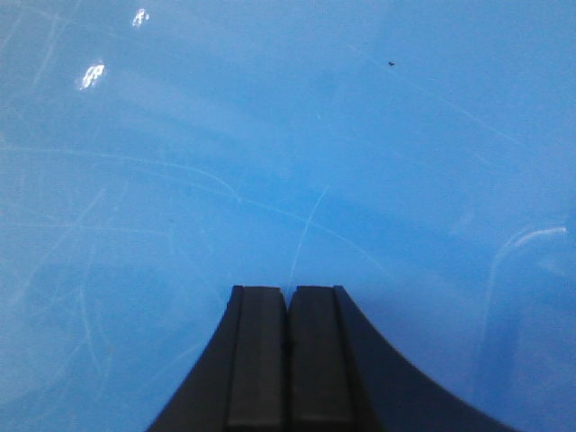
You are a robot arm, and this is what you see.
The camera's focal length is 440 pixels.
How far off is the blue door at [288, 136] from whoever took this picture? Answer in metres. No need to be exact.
I'd say 0.14 metres.
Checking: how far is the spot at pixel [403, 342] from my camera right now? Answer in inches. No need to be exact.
It's roughly 5 inches from the lens.
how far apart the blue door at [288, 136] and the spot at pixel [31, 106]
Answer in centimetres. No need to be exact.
Around 8 centimetres.
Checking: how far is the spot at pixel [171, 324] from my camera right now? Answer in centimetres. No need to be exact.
Close to 13 centimetres.
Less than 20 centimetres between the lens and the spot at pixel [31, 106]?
Yes.
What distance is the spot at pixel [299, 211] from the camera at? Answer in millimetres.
138 millimetres.
